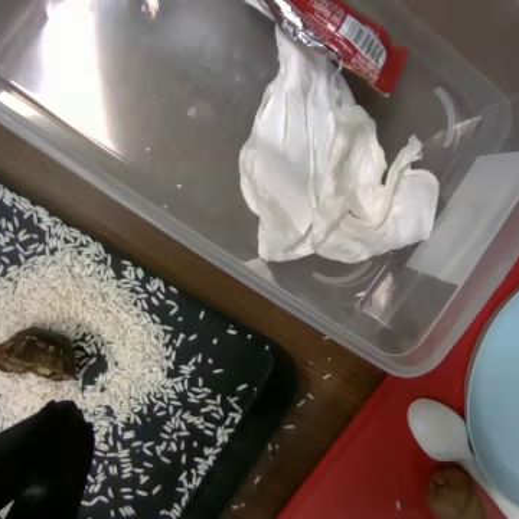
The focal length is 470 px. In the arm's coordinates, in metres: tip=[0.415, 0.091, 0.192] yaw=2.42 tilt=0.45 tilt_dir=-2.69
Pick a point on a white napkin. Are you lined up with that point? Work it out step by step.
White napkin: pixel (336, 179)
Going straight down, the gripper lands at: (253, 300)
Gap right in the picture ≈ 0.046 m
Gap up in the picture ≈ 0.074 m
Picture right, in the arm's axes = (cos(yaw), sin(yaw)) = (cos(2.42), sin(2.42)) = (-0.751, 0.661)
Picture up, in the arm's axes = (-sin(yaw), cos(yaw)) = (-0.661, -0.751)
Move = gap right × picture right + gap up × picture up = 0.046 × (-0.751, 0.661) + 0.074 × (-0.661, -0.751) = (-0.083, -0.025) m
Target = tip + move = (0.415, 0.091) + (-0.083, -0.025) = (0.332, 0.066) m
Length of the move = √((-0.083)² + (-0.025)²) = 0.087 m
Lined up (within 0.02 m)? 0.087 ≥ 0.02, so no
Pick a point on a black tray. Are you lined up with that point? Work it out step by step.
Black tray: pixel (215, 376)
Going straight down, the gripper lands at: (253, 300)
Gap right in the picture ≈ -0.022 m
Gap up in the picture ≈ -0.047 m
Picture right, in the arm's axes = (cos(yaw), sin(yaw)) = (cos(2.42), sin(2.42)) = (-0.751, 0.661)
Picture up, in the arm's axes = (-sin(yaw), cos(yaw)) = (-0.661, -0.751)
Move = gap right × picture right + gap up × picture up = -0.022 × (-0.751, 0.661) + (-0.047) × (-0.661, -0.751) = (0.048, 0.021) m
Target = tip + move = (0.415, 0.091) + (0.048, 0.021) = (0.463, 0.112) m
Length of the move = √(0.048² + 0.021²) = 0.052 m
Lined up (within 0.02 m)? 0.052 ≥ 0.02, so no
